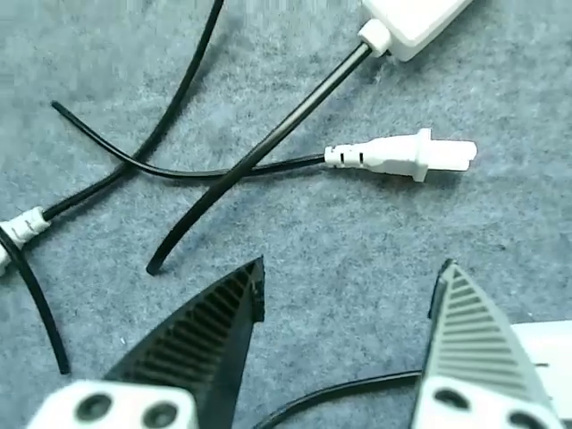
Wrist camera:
Input: Along the viewing direction, how far away is pixel (261, 336) in inches?
Output: 6.9
Input: For pixel (161, 219) and pixel (474, 297), how much farther from the camera is the first in inches?
Output: 2.8
Input: Camera distance of pixel (287, 306) in inches?
Output: 6.8
Input: Along the viewing direction, how far away is pixel (86, 172) in inches?
Output: 7.2
Input: Is pixel (27, 63) more distant from the camera than 3.7 inches? Return a boolean.
Output: True
Input: Work out how far pixel (378, 411) is from the camera's viewpoint. Use inches.
Output: 6.6
Input: What's the 3D distance pixel (287, 306) to pixel (86, 172) in inches?
Output: 4.3
Input: distance pixel (161, 219) and pixel (27, 63)
Use inches.
Output: 3.8
